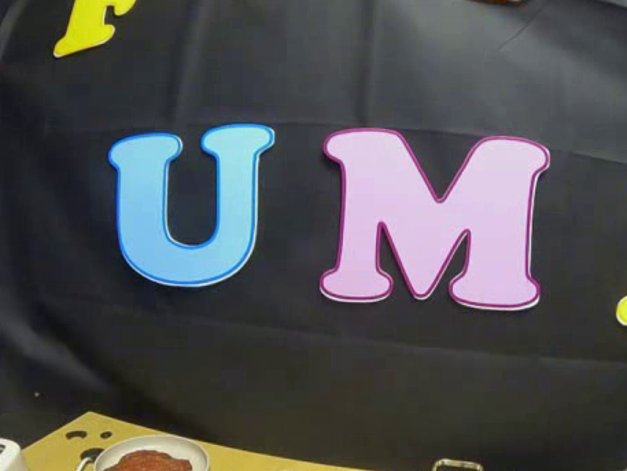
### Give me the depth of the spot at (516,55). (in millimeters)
635 mm

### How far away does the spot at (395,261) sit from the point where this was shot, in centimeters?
68 cm

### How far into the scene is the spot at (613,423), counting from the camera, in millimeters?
591 mm

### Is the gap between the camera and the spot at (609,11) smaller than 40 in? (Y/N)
Y

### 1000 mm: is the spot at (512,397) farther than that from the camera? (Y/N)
N

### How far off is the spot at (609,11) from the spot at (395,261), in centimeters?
68 cm

